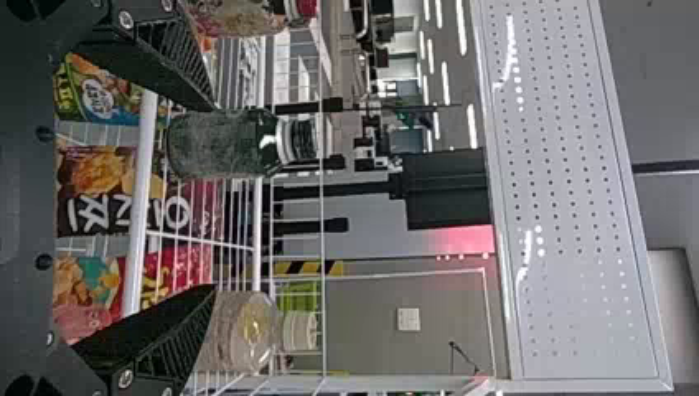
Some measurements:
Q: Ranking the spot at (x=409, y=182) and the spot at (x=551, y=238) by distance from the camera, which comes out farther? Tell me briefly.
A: The spot at (x=409, y=182) sits farther back.
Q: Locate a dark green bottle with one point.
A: (x=218, y=144)
